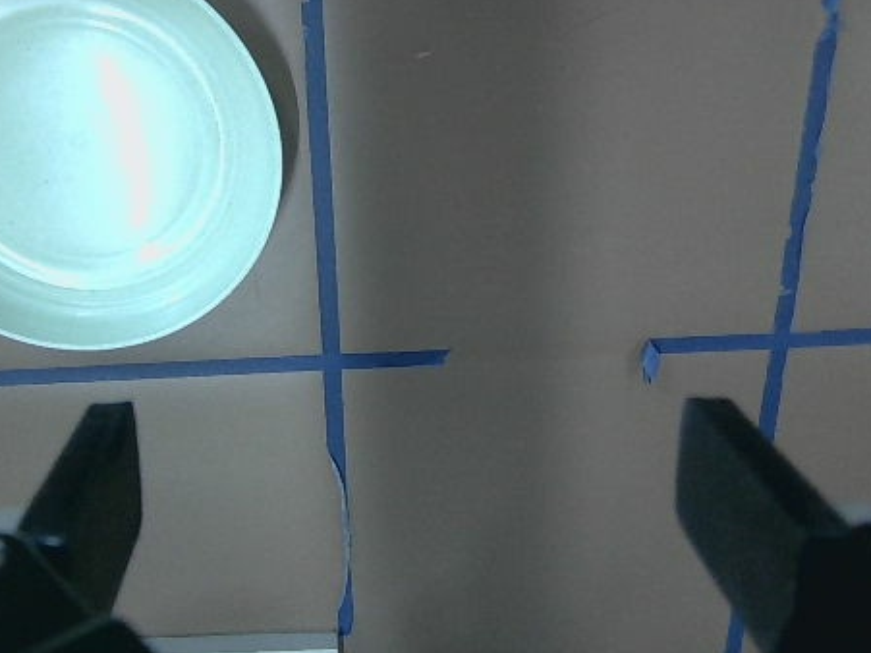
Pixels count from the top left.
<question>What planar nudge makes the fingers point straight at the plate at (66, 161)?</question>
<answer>15.0 cm left, then 0.1 cm up</answer>
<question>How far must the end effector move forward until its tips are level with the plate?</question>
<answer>27.7 cm</answer>
